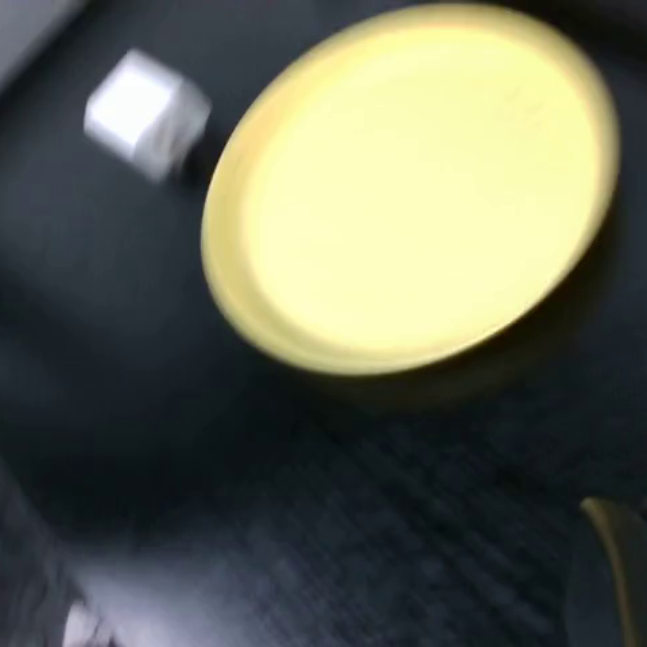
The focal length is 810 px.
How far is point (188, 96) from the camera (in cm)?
44.3
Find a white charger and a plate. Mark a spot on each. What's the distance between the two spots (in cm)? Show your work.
White charger: at (144, 112), depth ≈ 43.8 cm
Plate: at (410, 182), depth ≈ 38.5 cm
Gap in the image plane ≈ 14.3 cm
Depth gap = 43.8 − 38.5 = 5.3 cm
Distance = √(gap in the image plane² + depth gap²) = √(14.3² + 5.3²) = 15.3 cm
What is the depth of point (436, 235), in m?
0.369
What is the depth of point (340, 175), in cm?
40.3
